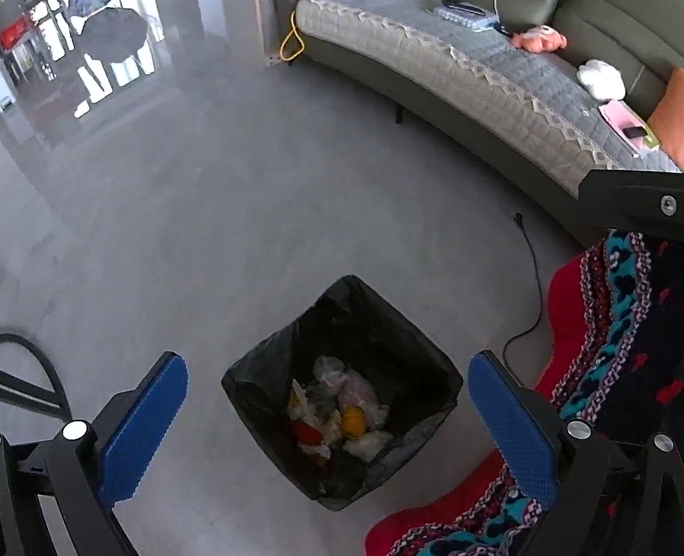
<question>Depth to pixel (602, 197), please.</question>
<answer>About 8.3 cm</answer>
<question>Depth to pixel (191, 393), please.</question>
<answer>About 75.9 cm</answer>
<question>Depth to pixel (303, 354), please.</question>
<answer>About 68.7 cm</answer>
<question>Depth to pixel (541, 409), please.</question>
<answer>About 7.6 cm</answer>
